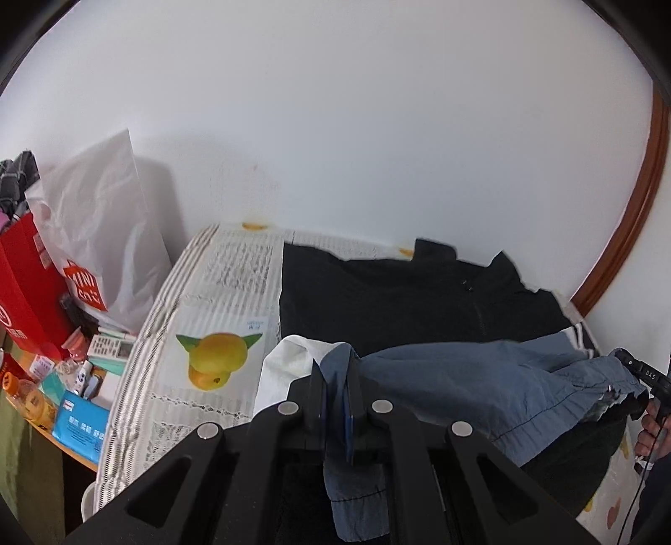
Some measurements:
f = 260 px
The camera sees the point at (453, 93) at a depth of 24cm.
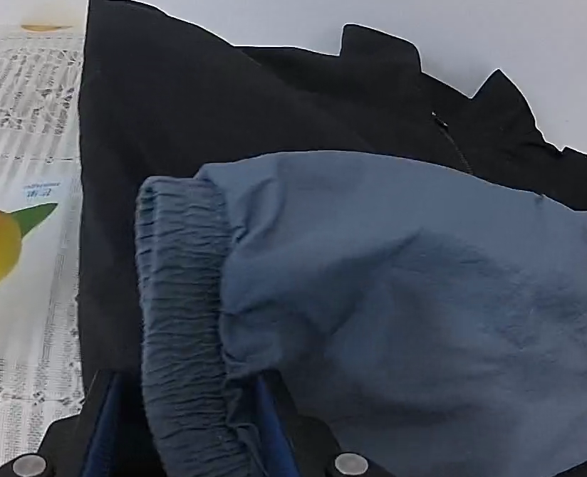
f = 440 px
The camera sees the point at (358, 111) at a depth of 27cm.
